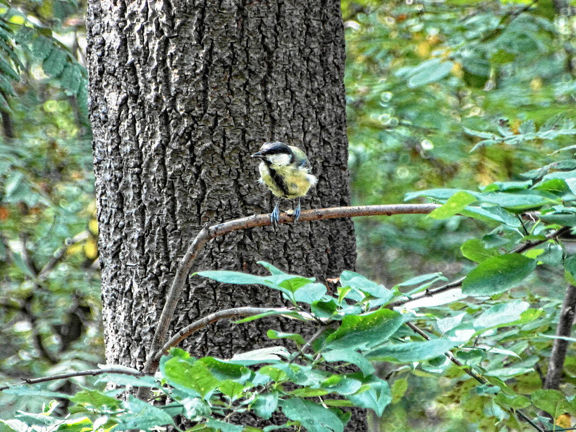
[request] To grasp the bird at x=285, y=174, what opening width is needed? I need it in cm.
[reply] 6.2
